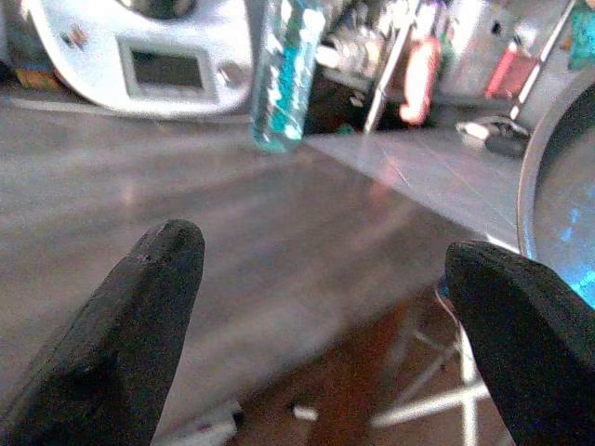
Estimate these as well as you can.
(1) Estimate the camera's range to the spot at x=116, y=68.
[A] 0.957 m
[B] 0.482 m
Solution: B
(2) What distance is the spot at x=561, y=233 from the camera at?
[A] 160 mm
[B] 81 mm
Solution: A
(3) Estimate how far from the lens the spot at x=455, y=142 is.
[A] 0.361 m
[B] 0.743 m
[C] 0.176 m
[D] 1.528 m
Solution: B
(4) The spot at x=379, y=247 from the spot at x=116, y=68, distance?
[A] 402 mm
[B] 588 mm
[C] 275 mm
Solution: A
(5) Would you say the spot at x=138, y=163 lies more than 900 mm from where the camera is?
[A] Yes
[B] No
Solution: B
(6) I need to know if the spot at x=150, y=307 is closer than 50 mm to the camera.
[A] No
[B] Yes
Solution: A
